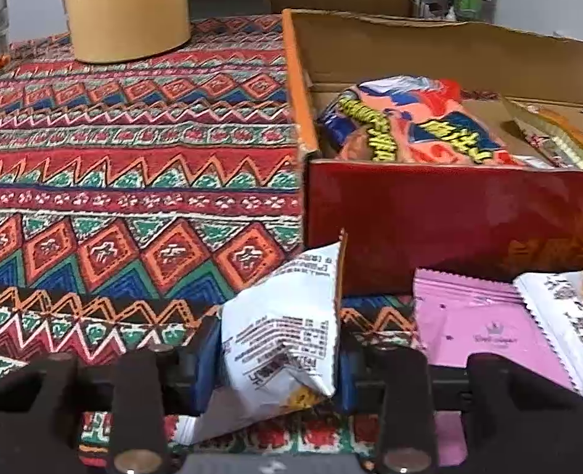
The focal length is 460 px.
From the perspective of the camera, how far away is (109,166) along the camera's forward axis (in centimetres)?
28.1

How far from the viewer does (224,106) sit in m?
0.346

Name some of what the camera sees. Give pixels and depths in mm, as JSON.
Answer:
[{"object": "red box", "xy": [516, 216], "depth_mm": 171}]

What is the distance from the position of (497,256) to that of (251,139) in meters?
0.184

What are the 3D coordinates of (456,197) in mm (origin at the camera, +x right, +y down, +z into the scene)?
(62, -14, 163)

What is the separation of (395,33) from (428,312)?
9.94 inches

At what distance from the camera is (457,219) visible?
171mm

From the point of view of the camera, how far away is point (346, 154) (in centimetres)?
19.5

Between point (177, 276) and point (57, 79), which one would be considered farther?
point (57, 79)

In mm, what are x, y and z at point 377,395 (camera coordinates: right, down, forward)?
(20, 37, 101)

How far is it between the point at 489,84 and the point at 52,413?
0.404m

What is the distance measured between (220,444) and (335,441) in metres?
0.039

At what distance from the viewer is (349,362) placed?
11.1 cm

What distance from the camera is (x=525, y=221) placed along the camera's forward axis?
6.83 inches

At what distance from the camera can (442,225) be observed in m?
0.173

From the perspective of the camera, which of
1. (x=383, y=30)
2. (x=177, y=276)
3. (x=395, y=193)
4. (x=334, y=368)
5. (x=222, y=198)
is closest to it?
(x=334, y=368)

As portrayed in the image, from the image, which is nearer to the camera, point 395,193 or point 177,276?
point 395,193

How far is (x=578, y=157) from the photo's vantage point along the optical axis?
267 millimetres
